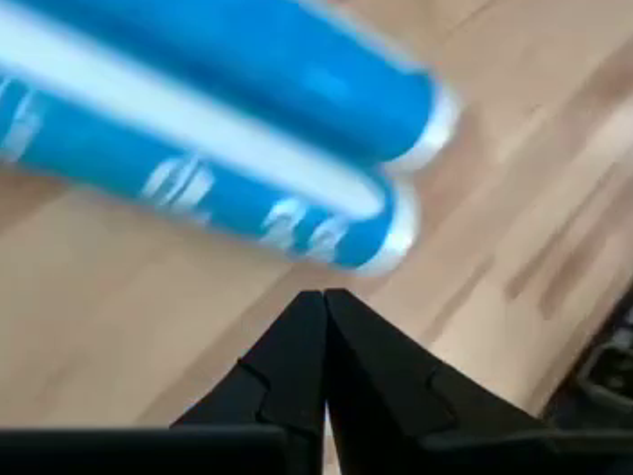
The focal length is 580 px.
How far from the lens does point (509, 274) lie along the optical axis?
0.413m

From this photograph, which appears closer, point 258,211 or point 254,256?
point 258,211

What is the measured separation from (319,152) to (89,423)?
0.145 meters

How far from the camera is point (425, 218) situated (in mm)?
347

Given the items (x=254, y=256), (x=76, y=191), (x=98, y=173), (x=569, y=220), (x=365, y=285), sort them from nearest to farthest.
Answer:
(x=98, y=173), (x=76, y=191), (x=254, y=256), (x=365, y=285), (x=569, y=220)

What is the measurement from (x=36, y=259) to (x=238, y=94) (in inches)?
3.82

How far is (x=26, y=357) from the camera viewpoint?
214 millimetres

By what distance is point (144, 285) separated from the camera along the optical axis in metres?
0.240

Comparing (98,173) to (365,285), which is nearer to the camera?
(98,173)

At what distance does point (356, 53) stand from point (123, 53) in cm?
9.3

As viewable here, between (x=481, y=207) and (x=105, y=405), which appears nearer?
(x=105, y=405)

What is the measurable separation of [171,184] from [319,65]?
0.072 m

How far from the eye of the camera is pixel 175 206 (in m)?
0.200

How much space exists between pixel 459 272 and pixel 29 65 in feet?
0.946

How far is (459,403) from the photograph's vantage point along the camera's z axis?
6.6 centimetres

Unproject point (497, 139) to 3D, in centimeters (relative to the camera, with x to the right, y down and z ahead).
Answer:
(11.4, -6.3, 37.7)

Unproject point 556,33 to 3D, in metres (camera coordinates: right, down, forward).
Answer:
(0.161, -0.138, 0.397)

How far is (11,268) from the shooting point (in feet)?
0.673

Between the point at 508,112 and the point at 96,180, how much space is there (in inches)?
11.13

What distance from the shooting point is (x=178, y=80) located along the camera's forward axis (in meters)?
0.186

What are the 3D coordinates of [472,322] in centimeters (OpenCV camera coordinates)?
(10.2, 5.6, 39.5)

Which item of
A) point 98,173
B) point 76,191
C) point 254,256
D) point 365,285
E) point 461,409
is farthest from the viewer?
point 365,285

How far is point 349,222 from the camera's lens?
242 millimetres
